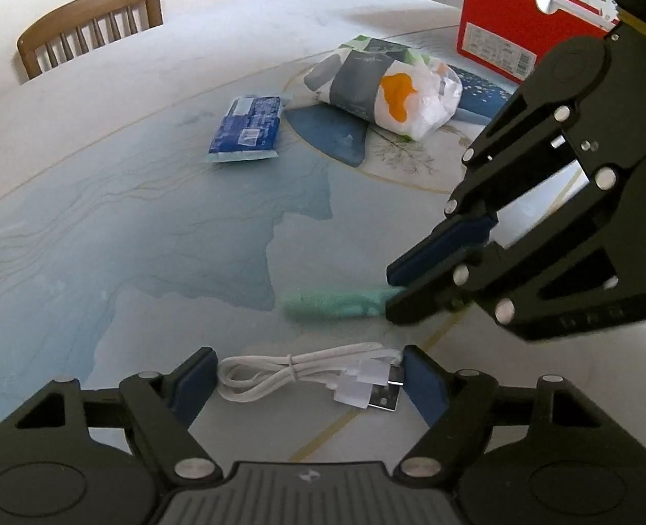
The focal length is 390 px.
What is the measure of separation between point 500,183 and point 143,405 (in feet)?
0.48

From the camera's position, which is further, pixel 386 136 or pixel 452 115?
pixel 452 115

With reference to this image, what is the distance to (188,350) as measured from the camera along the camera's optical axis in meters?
0.17

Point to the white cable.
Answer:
(306, 374)

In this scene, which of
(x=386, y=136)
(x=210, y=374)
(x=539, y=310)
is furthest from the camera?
(x=386, y=136)

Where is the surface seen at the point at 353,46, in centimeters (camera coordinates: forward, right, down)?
(29.4, 2.8, -18.5)

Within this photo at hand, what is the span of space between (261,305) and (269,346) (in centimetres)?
2.3

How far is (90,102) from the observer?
32.9cm

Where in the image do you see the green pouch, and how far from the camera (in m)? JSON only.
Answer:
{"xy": [338, 304], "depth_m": 0.177}

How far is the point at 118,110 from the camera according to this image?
1.027 feet

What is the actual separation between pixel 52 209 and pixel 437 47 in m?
0.46

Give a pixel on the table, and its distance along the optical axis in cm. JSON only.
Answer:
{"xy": [105, 227], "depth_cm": 21.5}

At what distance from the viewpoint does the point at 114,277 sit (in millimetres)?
192

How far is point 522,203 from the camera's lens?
0.786 ft

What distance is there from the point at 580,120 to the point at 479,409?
0.11 m

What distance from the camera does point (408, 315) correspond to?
0.524 feet

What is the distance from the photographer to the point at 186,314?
18.0 centimetres

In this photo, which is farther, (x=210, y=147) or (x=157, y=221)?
(x=210, y=147)

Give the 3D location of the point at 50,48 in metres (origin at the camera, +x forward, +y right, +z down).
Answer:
(0.731, -0.735, -0.585)

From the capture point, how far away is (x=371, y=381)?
0.470ft
